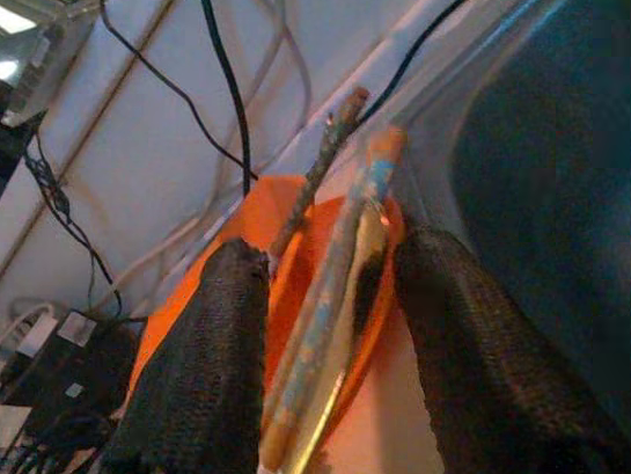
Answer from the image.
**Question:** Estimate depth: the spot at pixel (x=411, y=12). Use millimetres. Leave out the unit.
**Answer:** 381

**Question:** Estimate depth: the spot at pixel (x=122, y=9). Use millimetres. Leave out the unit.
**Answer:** 366

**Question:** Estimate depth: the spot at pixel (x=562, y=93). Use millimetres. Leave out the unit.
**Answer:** 312

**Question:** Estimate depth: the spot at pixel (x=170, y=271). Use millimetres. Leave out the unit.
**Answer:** 542

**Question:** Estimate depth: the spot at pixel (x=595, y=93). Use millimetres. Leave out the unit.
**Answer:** 313

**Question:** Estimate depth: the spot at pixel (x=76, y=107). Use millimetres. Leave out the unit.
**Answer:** 417

